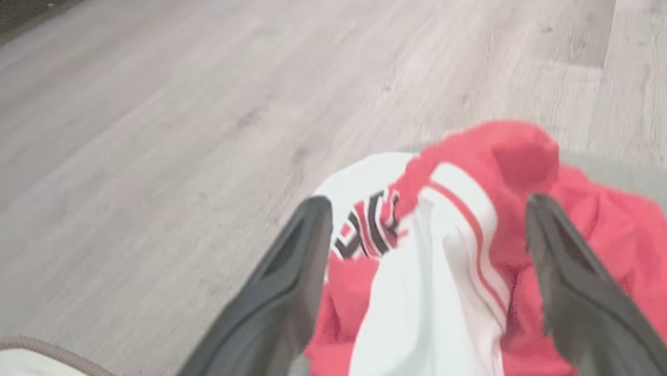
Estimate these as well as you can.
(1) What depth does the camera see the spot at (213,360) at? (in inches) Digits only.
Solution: 2.8
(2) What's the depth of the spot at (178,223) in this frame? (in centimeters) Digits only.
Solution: 87.3
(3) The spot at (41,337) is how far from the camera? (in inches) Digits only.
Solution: 29.7
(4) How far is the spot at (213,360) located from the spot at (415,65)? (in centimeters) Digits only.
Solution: 109.1
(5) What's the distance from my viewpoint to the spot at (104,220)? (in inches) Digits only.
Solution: 35.8
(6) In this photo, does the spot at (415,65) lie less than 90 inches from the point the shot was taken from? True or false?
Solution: True.
